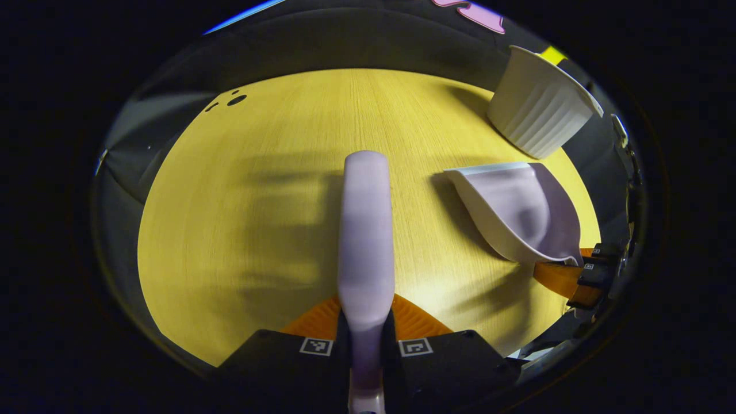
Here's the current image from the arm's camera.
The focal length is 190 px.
Seen from the camera, which is farther off, the bench seen at column 259, row 218 or the spot at column 258, row 158? the spot at column 258, row 158
Verify: the spot at column 329, row 269 has smaller depth from the camera than the spot at column 403, row 119. yes
Quick one: how much further out is the spot at column 351, row 97 than the spot at column 467, row 237? 8.5 centimetres
If I'm looking through this camera, how far away is the spot at column 497, row 275? 16.0 centimetres
How far is the spot at column 489, row 295 from where the picture was taken? 15.1 centimetres
Determine the distance from the spot at column 329, row 269 to the bench seen at column 259, row 218. 9.9 centimetres
